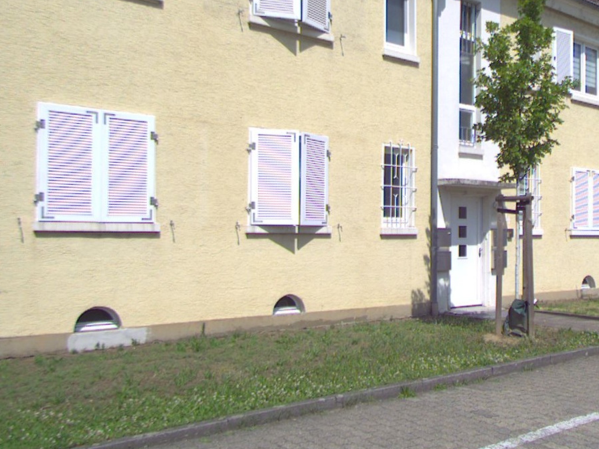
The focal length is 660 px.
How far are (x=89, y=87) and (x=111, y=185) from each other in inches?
46.3

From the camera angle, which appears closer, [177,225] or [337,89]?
[177,225]

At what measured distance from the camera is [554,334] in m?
8.42

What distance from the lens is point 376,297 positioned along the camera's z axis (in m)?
10.9

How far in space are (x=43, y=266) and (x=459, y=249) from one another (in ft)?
23.4

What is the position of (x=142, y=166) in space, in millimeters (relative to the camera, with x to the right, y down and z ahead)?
(-1970, -709, 8898)

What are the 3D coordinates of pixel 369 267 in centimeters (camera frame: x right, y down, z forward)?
(115, 67, 1085)

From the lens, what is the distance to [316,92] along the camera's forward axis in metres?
10.3

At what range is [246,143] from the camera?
31.8 feet

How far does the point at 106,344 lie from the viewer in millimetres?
8598

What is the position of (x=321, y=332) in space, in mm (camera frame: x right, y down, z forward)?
(316, 1412, 9125)

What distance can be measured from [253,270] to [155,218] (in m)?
1.86

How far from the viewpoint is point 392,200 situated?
1093 centimetres

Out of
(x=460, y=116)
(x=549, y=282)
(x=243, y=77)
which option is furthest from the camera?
(x=549, y=282)

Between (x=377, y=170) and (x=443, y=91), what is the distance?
2.10 meters

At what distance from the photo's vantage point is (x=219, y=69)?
9.49 meters

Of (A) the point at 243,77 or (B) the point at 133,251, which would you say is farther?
(A) the point at 243,77

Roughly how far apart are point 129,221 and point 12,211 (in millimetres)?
1503

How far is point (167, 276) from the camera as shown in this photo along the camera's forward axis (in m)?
9.08

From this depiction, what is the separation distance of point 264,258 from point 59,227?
2.78m

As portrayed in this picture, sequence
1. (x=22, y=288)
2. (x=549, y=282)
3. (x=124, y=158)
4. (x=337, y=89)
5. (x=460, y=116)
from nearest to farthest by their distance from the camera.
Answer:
(x=22, y=288)
(x=124, y=158)
(x=337, y=89)
(x=460, y=116)
(x=549, y=282)

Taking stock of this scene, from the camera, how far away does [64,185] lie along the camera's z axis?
8388 millimetres
